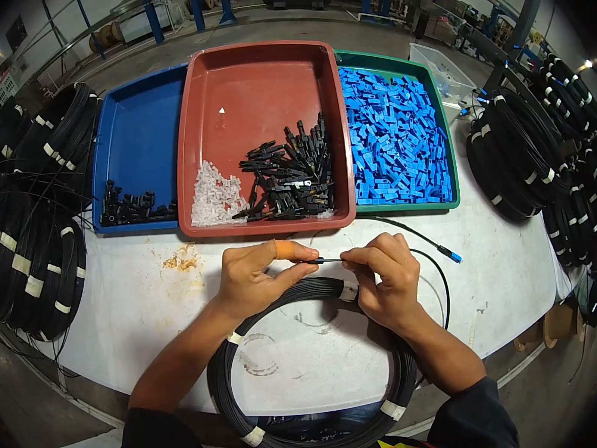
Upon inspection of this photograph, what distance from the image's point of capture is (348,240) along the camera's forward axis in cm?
36.0

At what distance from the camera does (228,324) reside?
0.244 meters

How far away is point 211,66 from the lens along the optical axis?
347 mm

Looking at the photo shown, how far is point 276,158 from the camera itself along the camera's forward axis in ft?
1.201

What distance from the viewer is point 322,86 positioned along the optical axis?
370 millimetres

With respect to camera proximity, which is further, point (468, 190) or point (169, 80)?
point (468, 190)

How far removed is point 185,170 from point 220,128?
0.105 m

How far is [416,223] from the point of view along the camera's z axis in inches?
14.66

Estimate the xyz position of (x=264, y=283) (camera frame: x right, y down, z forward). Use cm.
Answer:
(-3.7, 6.4, 24.1)

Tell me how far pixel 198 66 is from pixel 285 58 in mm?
167

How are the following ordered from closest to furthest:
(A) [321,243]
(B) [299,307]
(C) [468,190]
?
(B) [299,307] → (A) [321,243] → (C) [468,190]

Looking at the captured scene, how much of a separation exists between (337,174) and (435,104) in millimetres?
274

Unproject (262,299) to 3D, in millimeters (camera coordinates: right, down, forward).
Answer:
(-39, 83, 243)

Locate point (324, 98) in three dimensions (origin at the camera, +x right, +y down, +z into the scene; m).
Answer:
(0.050, -0.226, 0.369)

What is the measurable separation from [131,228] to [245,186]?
22.5 cm

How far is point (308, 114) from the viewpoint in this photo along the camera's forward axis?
14.73 inches

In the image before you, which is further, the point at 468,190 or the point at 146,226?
the point at 468,190

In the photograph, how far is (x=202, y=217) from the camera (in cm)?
33.7

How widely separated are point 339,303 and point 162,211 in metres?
0.332

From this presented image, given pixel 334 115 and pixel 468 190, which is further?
pixel 468 190

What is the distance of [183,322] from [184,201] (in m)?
0.186

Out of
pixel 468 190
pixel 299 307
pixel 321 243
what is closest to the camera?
pixel 299 307

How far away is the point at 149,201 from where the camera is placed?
1.155 ft
